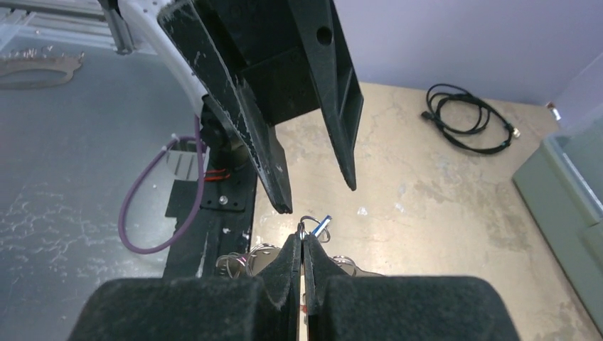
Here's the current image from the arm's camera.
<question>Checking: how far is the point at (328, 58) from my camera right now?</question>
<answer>157 millimetres</answer>
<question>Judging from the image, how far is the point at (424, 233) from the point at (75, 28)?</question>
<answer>818 millimetres</answer>
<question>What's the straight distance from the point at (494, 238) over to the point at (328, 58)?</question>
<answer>519 millimetres</answer>
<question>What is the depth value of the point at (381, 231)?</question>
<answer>506 millimetres</answer>
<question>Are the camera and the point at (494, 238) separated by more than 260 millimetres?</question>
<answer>yes</answer>
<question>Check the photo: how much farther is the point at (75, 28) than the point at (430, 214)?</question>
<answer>113 millimetres</answer>
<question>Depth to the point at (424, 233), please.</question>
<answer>516 millimetres</answer>
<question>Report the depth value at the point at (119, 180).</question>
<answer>477 millimetres</answer>
